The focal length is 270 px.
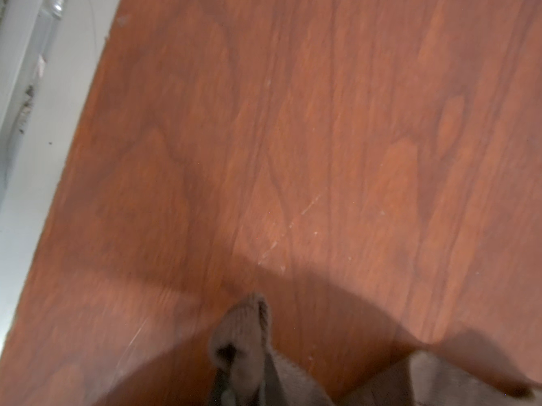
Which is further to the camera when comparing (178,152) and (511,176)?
(511,176)

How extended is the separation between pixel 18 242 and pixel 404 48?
0.186 meters

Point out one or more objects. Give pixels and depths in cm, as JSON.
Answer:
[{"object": "board", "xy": [369, 122], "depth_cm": 12.7}]

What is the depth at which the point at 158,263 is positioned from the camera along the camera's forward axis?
0.352 feet

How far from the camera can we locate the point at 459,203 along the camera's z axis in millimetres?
143

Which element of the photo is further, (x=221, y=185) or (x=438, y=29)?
(x=438, y=29)

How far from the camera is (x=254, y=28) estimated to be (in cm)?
11.0

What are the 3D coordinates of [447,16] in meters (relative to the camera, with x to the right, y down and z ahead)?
(0.080, -0.080, 0.132)

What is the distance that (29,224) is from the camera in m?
0.107

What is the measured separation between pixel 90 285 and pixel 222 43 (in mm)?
103

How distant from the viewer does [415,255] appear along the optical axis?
0.139 m

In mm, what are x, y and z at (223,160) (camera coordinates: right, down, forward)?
(-20, -16, 111)

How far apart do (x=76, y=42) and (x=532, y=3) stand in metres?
0.214

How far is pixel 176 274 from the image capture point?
109 mm

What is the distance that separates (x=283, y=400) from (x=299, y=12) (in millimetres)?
129

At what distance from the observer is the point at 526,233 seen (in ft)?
0.513

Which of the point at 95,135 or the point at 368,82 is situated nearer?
the point at 95,135

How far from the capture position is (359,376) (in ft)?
0.449
